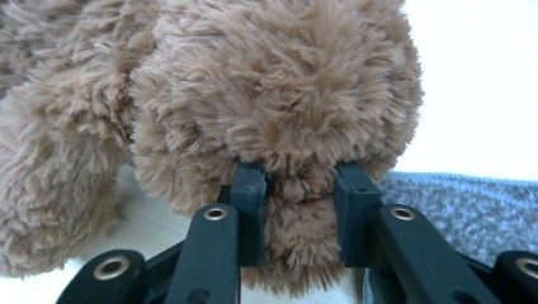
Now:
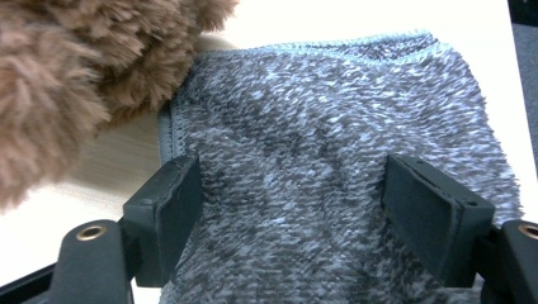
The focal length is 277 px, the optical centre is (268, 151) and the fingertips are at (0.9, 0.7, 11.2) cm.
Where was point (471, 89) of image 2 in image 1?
out of view
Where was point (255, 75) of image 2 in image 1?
[436, 207]
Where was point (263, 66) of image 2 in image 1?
[440, 199]
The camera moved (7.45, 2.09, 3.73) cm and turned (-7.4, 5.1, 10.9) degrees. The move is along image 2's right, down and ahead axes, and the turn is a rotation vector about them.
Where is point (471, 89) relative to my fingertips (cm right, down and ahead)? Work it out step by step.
In image 1: out of view, so can't triangulate
Depth ≈ 10.4 cm
Right of the camera = (x - centre x) × depth / focal length = (471 - 268) × 10.4 / 277 = 7.6 cm
Down from the camera = (y - centre y) × depth / focal length = (89 - 151) × 10.4 / 277 = -2.3 cm
Offset = (right, down, depth) - fingertips = (7.6, -2.3, 10.4) - (0.9, 0.7, 11.2) = (6.7, -3.0, -0.8) cm
Between the fingers? no
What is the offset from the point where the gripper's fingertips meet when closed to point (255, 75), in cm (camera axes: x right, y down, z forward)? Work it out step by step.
In image 1: (436, 207)
Lens distortion: small
Without the rotation = (436, 207) rotated by (7.4, -5.1, -10.9) degrees = (406, 140)
Shift in x = 406 - 255 = 151 px
Pixels from centre = 406 - 268 = 138 px
Depth = (focal length × move right - pixels from centre × move ahead) / shift = (277 × 7.45 - 138 × 3.73) / 151 = (2063.65 - 514.74) / 151 = 1548.91 / 151 = 10.3 cm
Right of the camera = (x - centre x) × depth / focal length = (255 - 268) × 10.3 / 277 = -0.5 cm
Down from the camera = (y - centre y) × depth / focal length = (75 - 151) × 10.3 / 277 = -2.8 cm
Offset = (right, down, depth) - fingertips = (-0.5, -2.8, 10.3) - (0.9, 0.7, 11.2) = (-1.4, -3.5, -0.9) cm
Between the fingers? no
